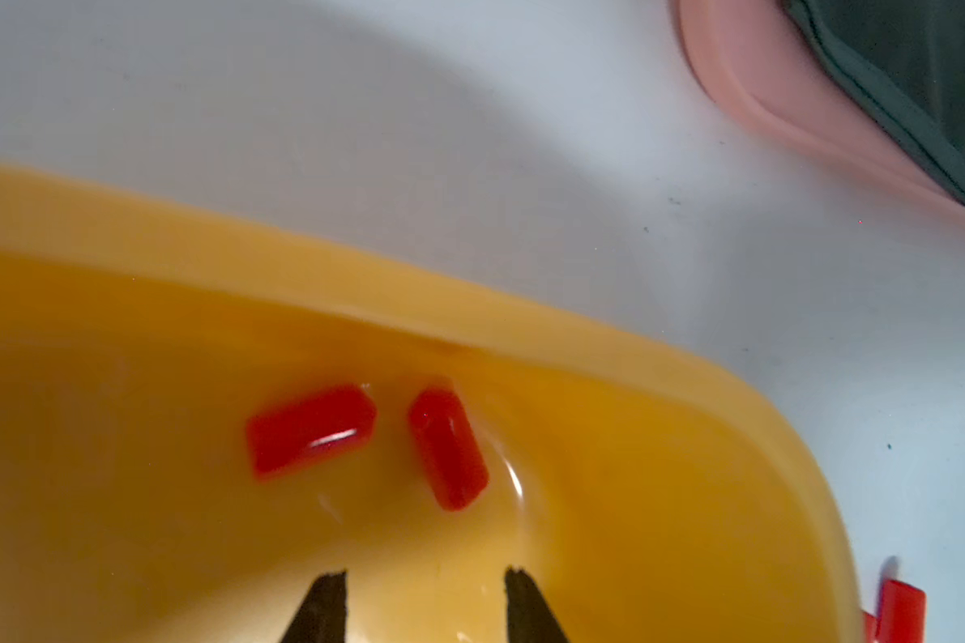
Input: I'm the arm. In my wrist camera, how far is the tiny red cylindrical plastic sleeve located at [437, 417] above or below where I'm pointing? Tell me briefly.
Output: 0.5 in up.
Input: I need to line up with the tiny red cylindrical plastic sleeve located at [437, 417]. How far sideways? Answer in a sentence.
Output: That's 0.1 in to the right.
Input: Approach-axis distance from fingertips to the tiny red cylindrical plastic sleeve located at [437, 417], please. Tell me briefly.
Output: 1.1 in.
